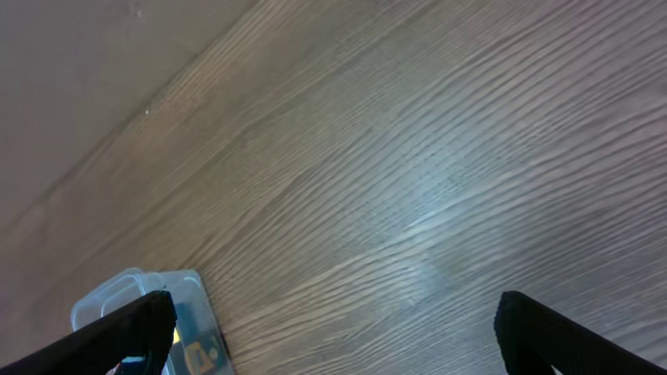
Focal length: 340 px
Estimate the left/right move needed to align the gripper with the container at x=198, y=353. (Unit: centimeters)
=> 16.0 to the left
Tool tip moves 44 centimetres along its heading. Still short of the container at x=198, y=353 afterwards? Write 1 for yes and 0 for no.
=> 0
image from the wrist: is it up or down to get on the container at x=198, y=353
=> down
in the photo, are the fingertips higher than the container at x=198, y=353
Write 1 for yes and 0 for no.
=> 1
